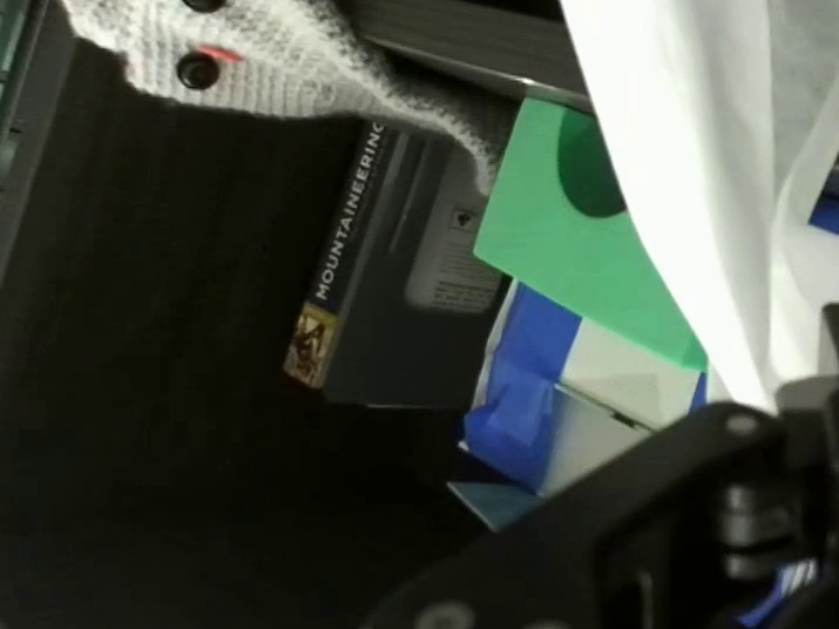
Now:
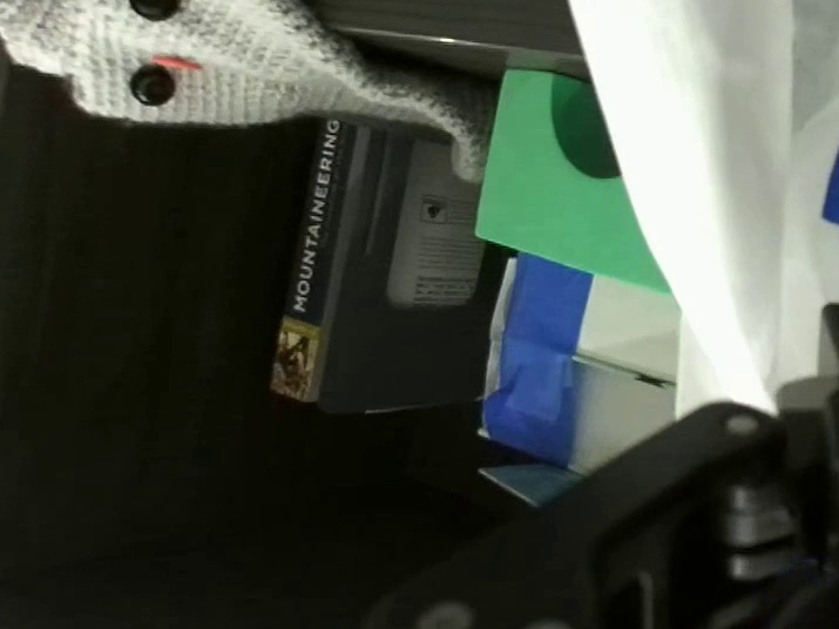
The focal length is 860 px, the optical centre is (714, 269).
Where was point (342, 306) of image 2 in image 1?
[360, 299]
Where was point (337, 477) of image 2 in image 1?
[337, 464]
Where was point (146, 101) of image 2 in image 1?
[190, 85]
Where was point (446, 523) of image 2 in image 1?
[434, 527]
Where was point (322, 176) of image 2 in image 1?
[361, 172]
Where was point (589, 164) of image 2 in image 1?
[585, 201]
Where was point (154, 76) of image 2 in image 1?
[200, 63]
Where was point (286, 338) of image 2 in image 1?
[305, 323]
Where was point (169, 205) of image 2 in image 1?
[212, 182]
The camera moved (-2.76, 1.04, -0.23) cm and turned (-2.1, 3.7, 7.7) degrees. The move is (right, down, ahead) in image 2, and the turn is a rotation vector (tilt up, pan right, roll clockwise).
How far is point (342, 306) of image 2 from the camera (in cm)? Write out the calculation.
Same point in image 1: (360, 299)
Lens distortion: small
Corrected for the turn = (360, 299) rotated by (2.1, -3.7, -7.7) degrees = (299, 320)
Disparity in x = 299 - 342 = -43 px
Pixels from centre = 299 - 714 = -415 px
Depth = (focal length × move right - pixels from centre × move ahead) / disparity = (860 × (-2.76) - (-415) × (-0.23)) / (-43) = (-2373.6 - 95.45) / (-43) = -2469.05 / (-43) = 57.4 cm
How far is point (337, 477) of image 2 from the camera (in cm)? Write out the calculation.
Same point in image 1: (337, 464)
Lens distortion: small
Corrected for the turn = (337, 464) rotated by (2.1, -3.7, -7.7) degrees = (301, 490)
Disparity in x = 301 - 337 = -36 px
Pixels from centre = 301 - 714 = -413 px
Depth = (focal length × move right - pixels from centre × move ahead) / disparity = (860 × (-2.76) - (-413) × (-0.23)) / (-36) = (-2373.6 - 94.99) / (-36) = -2468.59 / (-36) = 68.6 cm
